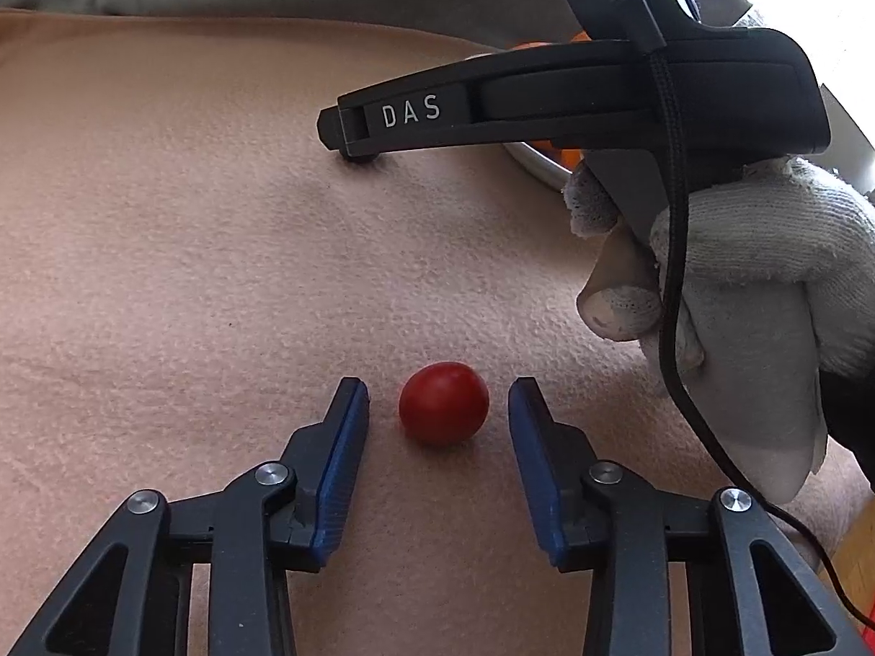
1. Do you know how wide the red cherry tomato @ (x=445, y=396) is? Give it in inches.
1.0 inches
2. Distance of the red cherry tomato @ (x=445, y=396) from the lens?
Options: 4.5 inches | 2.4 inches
4.5 inches
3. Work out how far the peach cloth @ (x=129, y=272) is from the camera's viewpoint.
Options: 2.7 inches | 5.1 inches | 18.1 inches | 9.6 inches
5.1 inches
